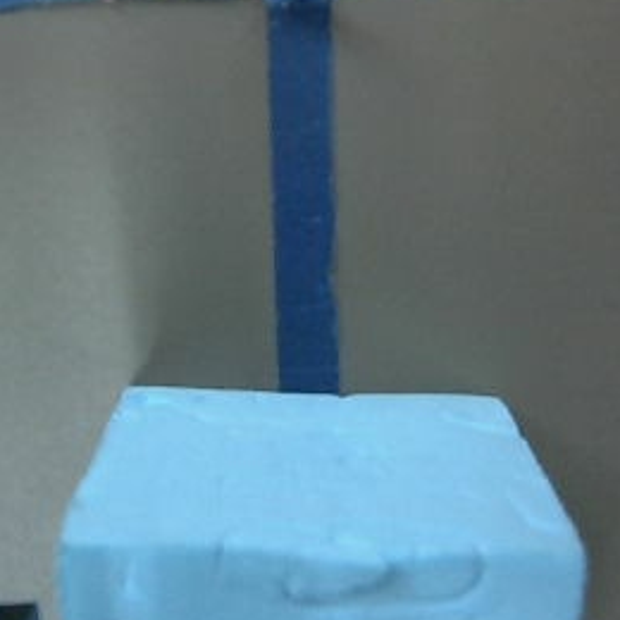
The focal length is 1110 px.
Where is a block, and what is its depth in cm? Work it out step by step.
Location: (323, 587)
Endpoints: (60, 596), (580, 596)
Size in pixels = 580 - 60 = 520 px
Real size ≈ 5.8 cm
Distance = focal length × real size / size in pixels = 1110 × 5.8 / 520 = 12.4 cm
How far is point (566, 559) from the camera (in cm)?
12.2
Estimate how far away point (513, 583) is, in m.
0.122
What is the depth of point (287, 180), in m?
0.176
